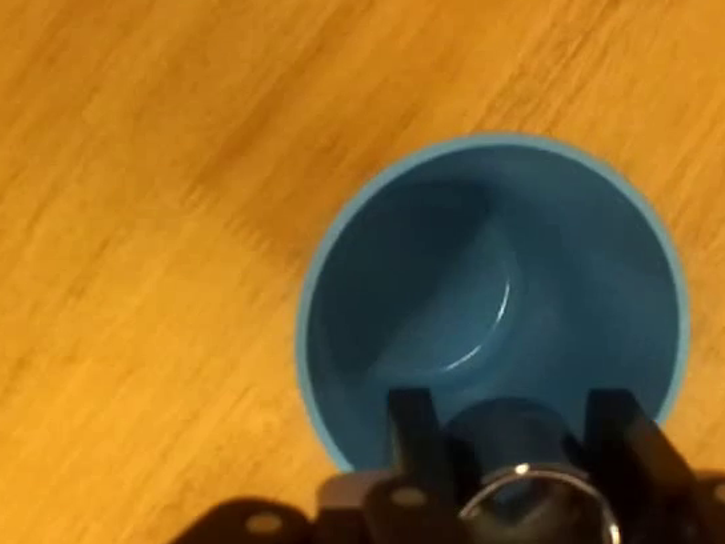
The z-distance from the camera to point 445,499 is 0.126 m.
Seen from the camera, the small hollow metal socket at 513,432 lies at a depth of 0.156 m.
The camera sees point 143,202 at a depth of 0.257 m.
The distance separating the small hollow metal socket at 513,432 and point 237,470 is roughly 0.130 m.
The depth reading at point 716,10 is 0.267 m.
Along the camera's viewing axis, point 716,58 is 0.268 m out.
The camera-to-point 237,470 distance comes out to 0.268 m.
